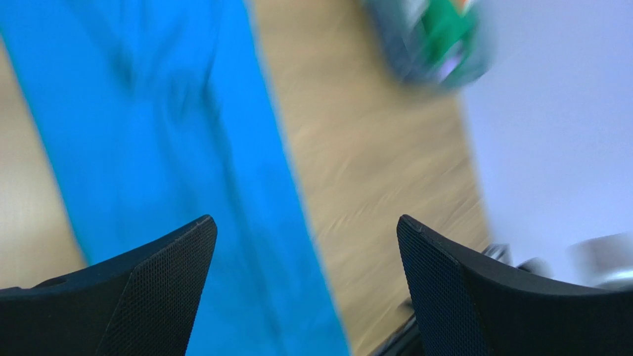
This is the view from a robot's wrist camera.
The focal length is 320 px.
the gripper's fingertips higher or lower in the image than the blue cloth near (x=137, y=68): Lower.
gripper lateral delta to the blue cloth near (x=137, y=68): 6.8 in to the left.
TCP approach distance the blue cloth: 8.2 in.
